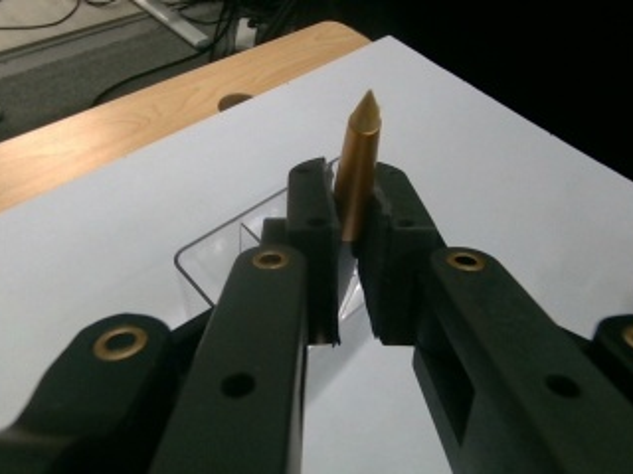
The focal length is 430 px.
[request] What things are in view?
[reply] A dark gripper holding a pointed gold-coloured object, a clear plastic tray, a white surface, a wooden desk edge and some cables are in view.
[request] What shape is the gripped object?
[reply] It is a cylinder with a cone-shaped, pointed tip.
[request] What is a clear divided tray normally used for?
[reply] It is normally used for keeping small items sorted and stored.
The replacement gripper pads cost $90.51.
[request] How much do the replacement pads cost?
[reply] $90.51
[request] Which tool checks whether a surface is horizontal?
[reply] A spirit level
[request] Give me the depth of the box at [216, 247]. Reply in plain English.
[reply] Along the camera's viewing axis, the box at [216, 247] is 9.1 inches out.
